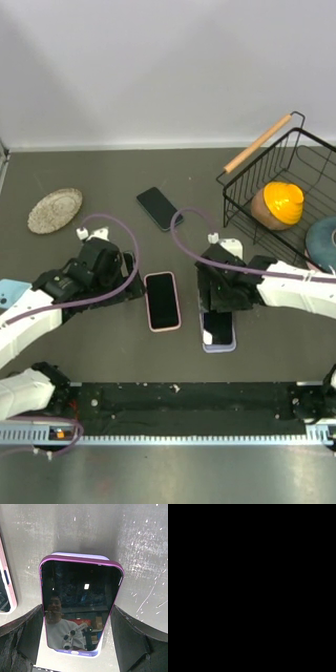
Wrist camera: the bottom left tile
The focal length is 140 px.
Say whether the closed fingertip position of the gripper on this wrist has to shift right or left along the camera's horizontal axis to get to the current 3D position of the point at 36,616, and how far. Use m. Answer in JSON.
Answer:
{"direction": "left", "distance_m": 0.034}

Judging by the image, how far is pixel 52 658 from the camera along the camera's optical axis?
234 mm

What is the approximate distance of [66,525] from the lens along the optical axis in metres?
0.142

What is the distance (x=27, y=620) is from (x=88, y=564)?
0.063 meters

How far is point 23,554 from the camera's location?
0.525ft

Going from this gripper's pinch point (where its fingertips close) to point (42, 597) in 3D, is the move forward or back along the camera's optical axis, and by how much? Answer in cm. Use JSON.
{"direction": "back", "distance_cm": 1.9}

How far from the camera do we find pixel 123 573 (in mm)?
114

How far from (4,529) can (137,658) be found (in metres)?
0.175

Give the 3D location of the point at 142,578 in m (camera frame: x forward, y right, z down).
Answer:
(0.158, 0.067, -0.011)

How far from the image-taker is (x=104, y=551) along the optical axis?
0.490ft

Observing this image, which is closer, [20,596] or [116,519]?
[116,519]

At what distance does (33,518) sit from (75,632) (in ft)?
0.437

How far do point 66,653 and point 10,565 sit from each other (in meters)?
0.159

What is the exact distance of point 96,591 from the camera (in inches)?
4.96

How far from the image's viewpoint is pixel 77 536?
0.478 feet

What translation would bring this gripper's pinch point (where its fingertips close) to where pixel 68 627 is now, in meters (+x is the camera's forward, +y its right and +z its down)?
(0.005, -0.011, 0.023)

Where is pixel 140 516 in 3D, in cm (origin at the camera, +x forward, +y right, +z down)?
(13.2, 5.5, -6.9)

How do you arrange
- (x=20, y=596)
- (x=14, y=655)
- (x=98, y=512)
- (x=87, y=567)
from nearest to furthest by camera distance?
(x=14, y=655), (x=87, y=567), (x=98, y=512), (x=20, y=596)

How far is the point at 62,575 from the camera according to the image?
11.6 centimetres

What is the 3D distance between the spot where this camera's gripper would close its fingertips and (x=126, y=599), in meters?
0.063

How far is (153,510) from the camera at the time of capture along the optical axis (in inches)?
5.08

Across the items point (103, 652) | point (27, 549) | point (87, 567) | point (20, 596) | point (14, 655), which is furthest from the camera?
point (103, 652)

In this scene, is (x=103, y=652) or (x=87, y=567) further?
(x=103, y=652)

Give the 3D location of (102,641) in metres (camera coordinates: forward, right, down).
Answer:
(0.204, 0.028, 0.080)

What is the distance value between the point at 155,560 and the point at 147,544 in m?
0.020

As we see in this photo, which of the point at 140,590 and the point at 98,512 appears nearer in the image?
the point at 98,512
